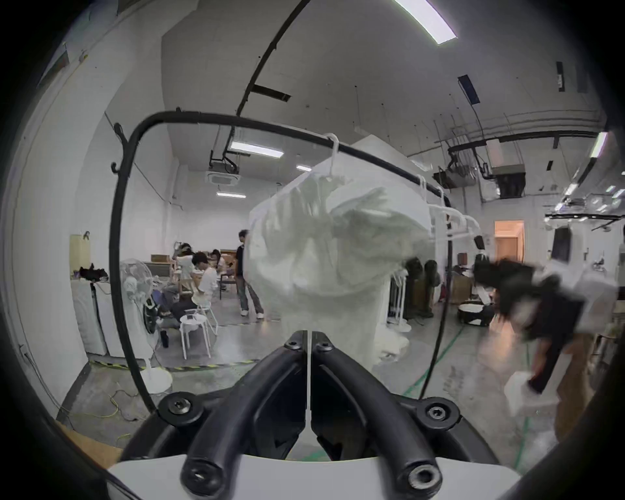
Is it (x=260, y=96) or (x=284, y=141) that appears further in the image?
(x=284, y=141)

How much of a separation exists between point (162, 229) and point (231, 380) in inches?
268.49

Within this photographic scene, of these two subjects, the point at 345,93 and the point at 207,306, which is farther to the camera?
the point at 345,93

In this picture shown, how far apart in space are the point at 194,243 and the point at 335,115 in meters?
6.409

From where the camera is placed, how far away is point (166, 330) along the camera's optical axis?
198.1 centimetres

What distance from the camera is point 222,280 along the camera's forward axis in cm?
432.3

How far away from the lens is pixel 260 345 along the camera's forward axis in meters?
2.138

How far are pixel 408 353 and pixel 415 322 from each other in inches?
47.98

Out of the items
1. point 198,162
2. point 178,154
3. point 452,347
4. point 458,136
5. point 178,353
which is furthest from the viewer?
point 198,162

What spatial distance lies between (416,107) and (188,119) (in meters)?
5.407

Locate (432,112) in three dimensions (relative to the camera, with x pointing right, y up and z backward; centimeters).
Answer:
(309.3, 358.0, -321.6)

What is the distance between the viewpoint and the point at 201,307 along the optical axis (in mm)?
2095

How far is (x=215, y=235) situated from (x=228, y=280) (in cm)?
278.0

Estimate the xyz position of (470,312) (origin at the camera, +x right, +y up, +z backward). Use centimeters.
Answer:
(280.0, -108.6, -238.0)

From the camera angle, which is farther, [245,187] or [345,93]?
[245,187]

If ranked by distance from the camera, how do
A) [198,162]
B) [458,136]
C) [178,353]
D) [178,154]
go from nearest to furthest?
[178,353], [458,136], [178,154], [198,162]

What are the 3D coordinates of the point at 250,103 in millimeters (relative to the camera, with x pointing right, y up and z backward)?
(-1776, 4203, -3990)

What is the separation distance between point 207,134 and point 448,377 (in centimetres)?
796.2

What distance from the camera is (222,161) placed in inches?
171.47

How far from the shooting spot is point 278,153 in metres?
3.811

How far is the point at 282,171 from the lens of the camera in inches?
258.75

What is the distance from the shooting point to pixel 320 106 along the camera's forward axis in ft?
13.382

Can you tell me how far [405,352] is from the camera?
192.7 cm
